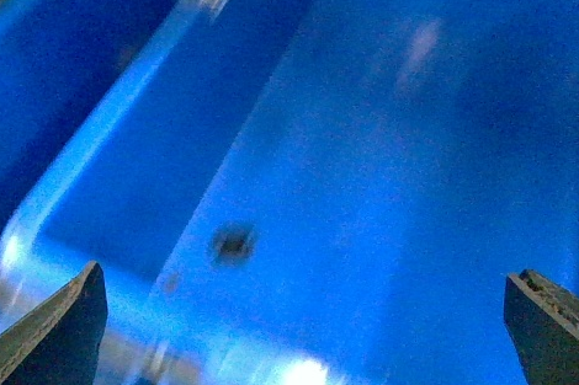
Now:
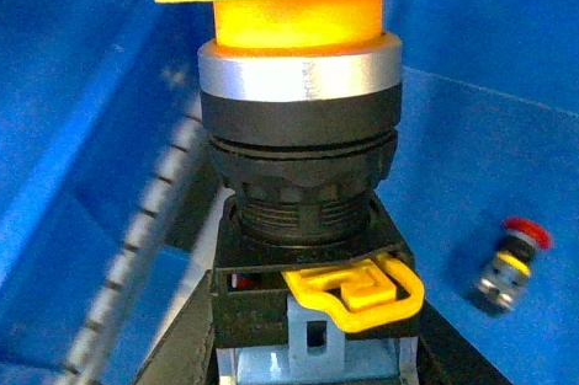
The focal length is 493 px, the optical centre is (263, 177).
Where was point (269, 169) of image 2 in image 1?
moved
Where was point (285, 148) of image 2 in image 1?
moved
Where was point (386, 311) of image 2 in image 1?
moved
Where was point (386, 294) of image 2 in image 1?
moved
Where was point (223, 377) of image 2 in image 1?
moved
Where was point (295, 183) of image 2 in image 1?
moved
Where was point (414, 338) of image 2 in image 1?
on the gripper
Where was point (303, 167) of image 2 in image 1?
moved
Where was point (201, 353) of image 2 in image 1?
on the gripper
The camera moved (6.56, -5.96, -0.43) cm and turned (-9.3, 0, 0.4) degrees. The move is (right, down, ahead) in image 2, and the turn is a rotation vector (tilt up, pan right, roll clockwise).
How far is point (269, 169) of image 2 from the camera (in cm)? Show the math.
Match in image 1: it moved, so can't triangulate
Depth by eye ≈ 6.7 cm
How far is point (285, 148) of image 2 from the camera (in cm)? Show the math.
Match in image 1: it moved, so can't triangulate
Depth by eye ≈ 6.8 cm
